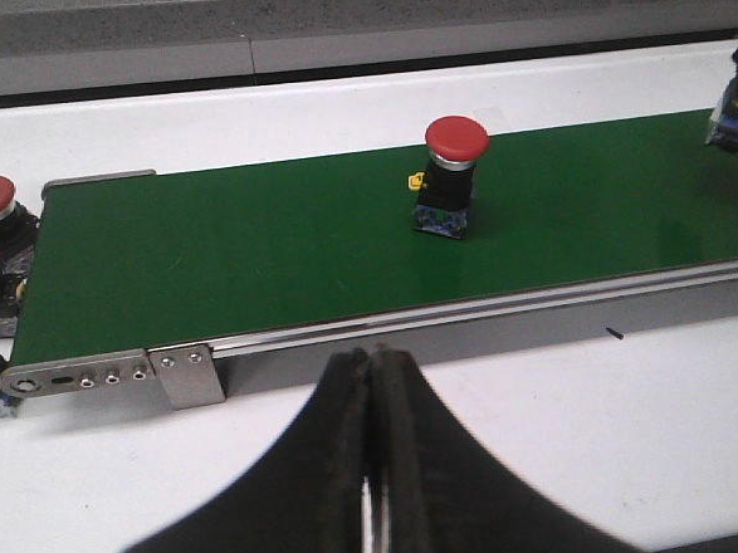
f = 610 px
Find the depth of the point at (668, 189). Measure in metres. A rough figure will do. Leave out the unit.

0.44

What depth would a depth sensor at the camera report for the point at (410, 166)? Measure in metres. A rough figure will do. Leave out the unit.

0.45

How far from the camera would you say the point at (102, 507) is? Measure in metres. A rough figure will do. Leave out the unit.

0.37

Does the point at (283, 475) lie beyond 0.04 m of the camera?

Yes

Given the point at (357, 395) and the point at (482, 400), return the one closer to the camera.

point at (357, 395)

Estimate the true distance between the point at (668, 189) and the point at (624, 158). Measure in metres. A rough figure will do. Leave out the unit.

0.04

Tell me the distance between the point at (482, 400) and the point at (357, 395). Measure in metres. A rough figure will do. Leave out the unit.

0.33

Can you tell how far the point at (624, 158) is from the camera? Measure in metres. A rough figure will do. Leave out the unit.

0.46

